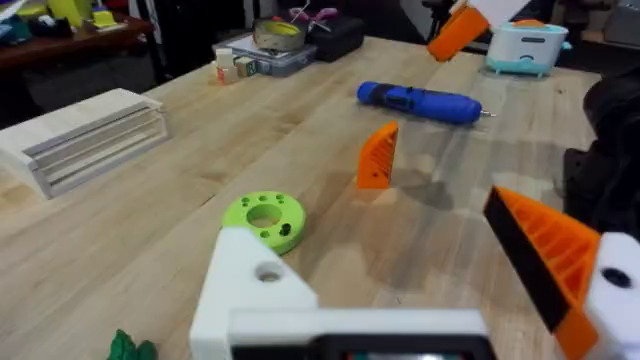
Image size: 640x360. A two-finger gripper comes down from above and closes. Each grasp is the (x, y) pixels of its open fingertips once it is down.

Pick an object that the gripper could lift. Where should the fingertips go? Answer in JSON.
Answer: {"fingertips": [[354, 149], [404, 148]]}

